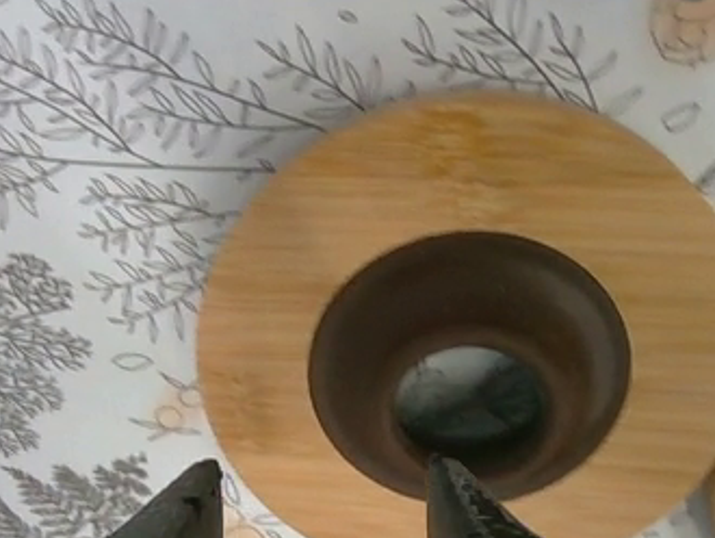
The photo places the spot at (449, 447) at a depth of 7.9 in.
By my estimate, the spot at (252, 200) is 6.8 in from the camera.
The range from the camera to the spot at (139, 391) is 8.2 in.
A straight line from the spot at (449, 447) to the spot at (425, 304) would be 1.8 in long.
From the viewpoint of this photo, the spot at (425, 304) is 6.8 in away.
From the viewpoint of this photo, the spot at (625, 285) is 6.9 in away.
